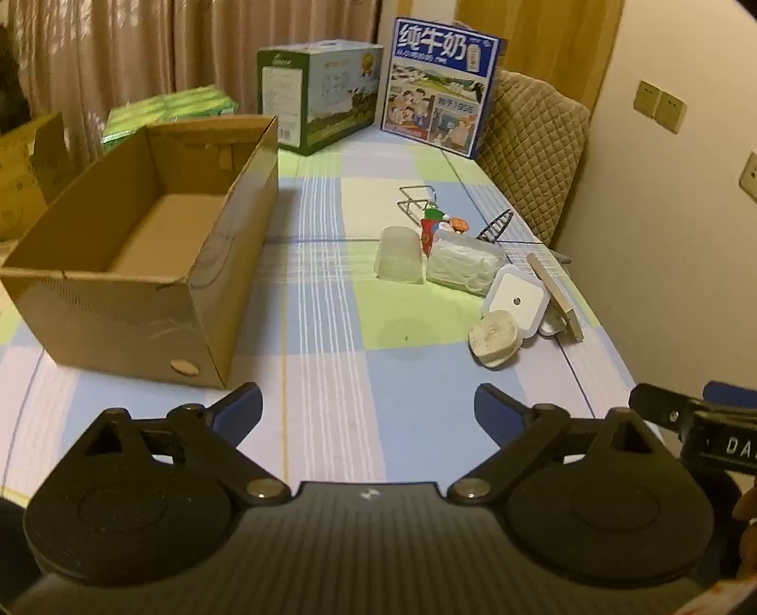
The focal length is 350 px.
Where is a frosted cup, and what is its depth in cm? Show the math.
Position in the image: (398, 257)
Opposite edges: (376, 254), (420, 254)
Apparent size = 420 - 376 = 44 px
Physical size ≈ 5.4 cm
Distance from the camera = focal length × physical size / apparent size = 350 × 5.4 / 44 = 43.0 cm
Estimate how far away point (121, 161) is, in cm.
35.9
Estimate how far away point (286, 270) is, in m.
0.400
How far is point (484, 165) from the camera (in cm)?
80.4
